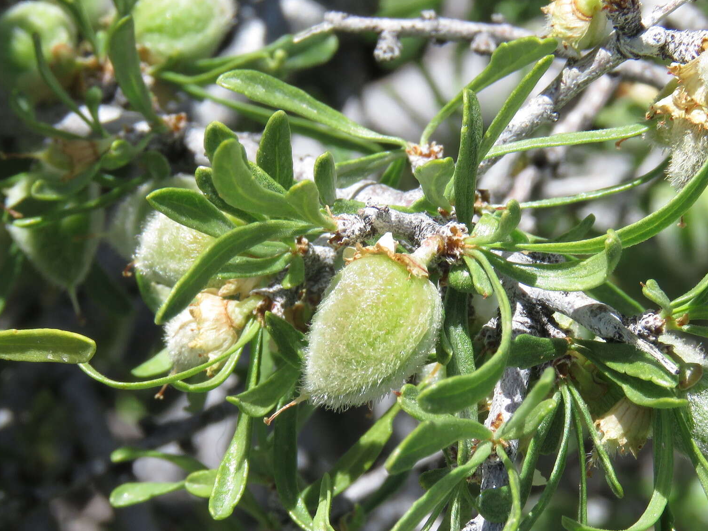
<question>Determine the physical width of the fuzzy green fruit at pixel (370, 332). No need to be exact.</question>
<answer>9 millimetres</answer>
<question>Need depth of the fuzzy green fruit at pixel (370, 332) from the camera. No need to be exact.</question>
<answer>84 millimetres</answer>
